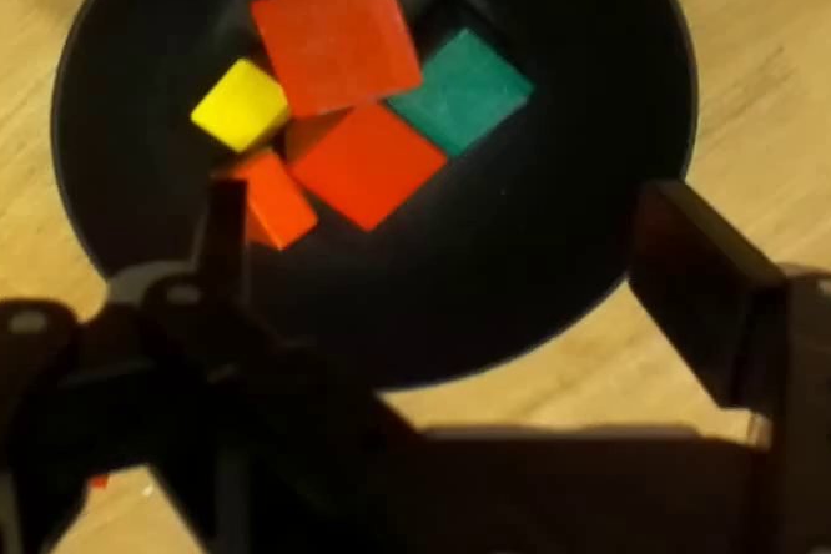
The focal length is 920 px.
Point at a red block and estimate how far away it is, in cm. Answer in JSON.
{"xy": [333, 30], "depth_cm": 25.3}
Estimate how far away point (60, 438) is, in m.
0.11
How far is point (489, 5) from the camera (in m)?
0.29
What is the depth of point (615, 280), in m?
0.26
